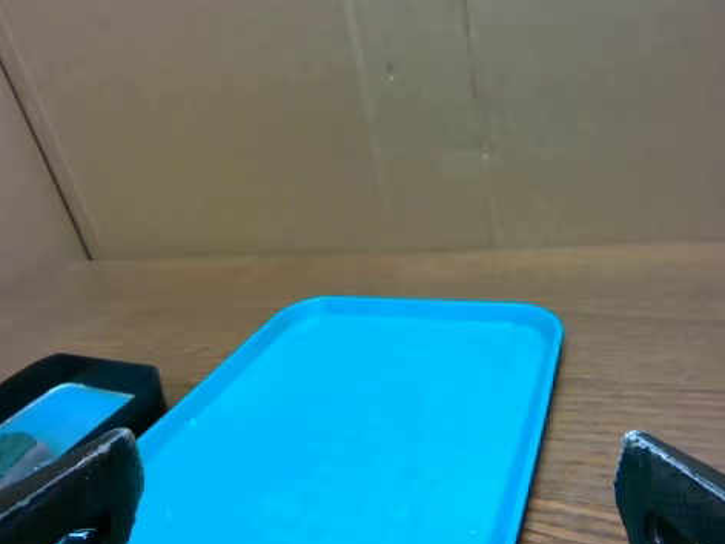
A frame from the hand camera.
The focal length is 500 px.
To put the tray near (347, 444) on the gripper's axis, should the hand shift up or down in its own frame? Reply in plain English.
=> For pointing at the tray near (347, 444), the required vertical shift in the tool frame is down.
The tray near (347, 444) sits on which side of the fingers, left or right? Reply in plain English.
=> Relative to my fingers, the tray near (347, 444) is on my left.
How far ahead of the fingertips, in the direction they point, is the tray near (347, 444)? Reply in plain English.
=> In the gripper's forward direction, the gap from the tips to the tray near (347, 444) measures 206 mm.
